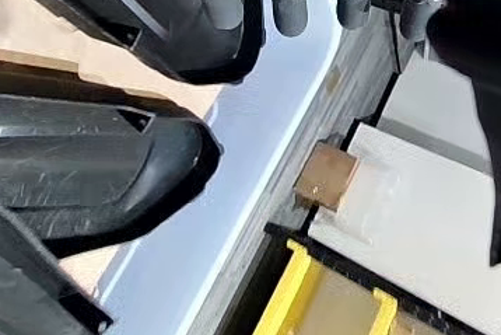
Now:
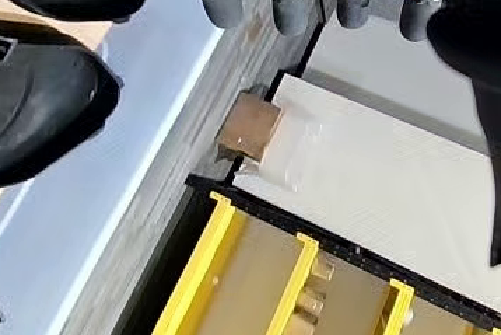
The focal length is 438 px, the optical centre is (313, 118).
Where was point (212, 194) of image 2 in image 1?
[288, 243]
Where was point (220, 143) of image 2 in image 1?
[297, 192]
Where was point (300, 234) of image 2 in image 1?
[377, 291]
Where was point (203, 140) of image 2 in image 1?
[281, 190]
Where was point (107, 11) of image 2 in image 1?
[225, 75]
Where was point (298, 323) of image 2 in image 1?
out of view
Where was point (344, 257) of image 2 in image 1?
[425, 319]
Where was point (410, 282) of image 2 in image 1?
out of view
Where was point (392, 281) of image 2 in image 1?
out of view
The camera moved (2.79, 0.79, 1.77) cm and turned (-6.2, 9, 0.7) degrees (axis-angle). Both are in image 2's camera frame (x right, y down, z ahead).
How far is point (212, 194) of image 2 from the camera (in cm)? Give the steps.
Same point in image 1: (288, 243)
Lens distortion: small
With the camera's turn undone = (288, 243) rotated by (6.2, -9, -0.7) degrees = (220, 196)
Parallax in x = 220 - 212 = 8 px, too small to triangulate
Depth by eye: about 139.7 cm
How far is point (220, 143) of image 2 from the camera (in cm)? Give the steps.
Same point in image 1: (297, 192)
Lens distortion: small
With the camera's turn undone = (297, 192) rotated by (6.2, -9, -0.7) degrees = (228, 145)
Parallax in x = 228 - 220 = 8 px, too small to triangulate
Depth by eye: about 151.3 cm
